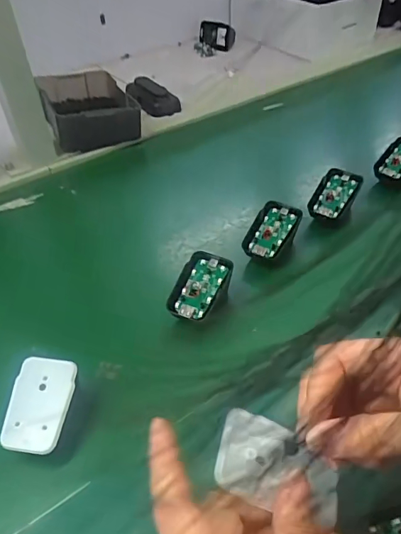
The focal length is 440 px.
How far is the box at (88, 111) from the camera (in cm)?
62.8
